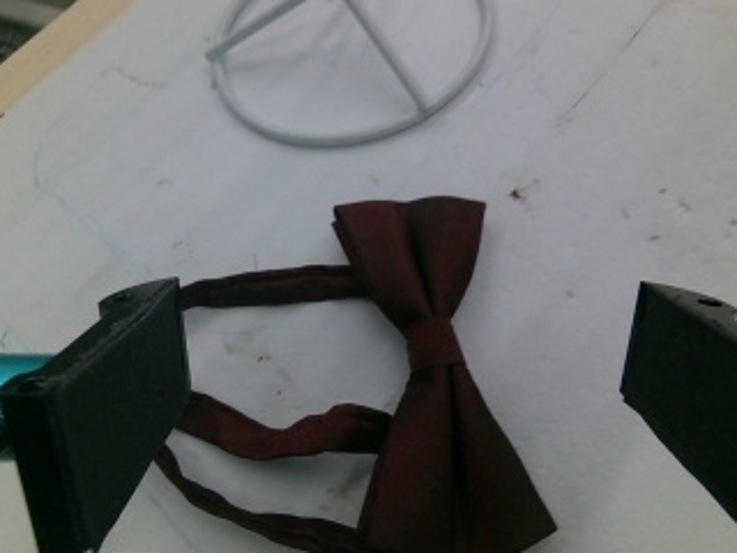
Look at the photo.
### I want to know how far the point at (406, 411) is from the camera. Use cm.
~14.6 cm

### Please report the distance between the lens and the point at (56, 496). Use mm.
~58 mm

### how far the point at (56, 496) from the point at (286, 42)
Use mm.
~239 mm

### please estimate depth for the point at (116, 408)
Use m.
~0.069 m

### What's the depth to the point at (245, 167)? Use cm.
~22.0 cm

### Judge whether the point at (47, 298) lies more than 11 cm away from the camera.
yes

